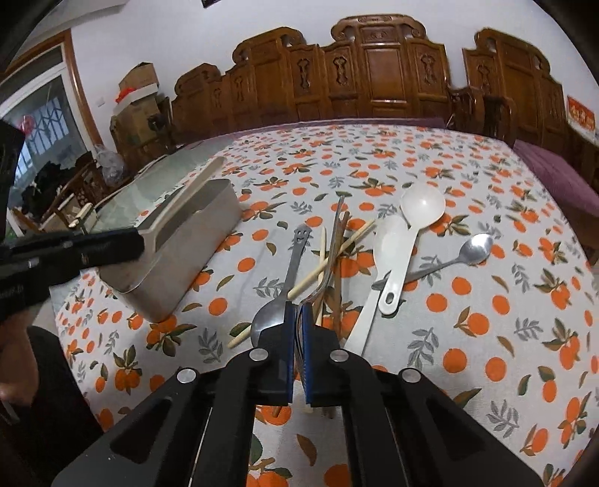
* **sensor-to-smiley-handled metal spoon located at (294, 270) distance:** 9.0 inches
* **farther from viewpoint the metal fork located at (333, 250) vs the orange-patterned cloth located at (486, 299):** The metal fork
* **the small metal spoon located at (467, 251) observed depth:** 7.1 inches
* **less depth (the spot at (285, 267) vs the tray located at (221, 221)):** The spot at (285, 267)
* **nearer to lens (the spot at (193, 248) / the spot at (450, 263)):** The spot at (450, 263)
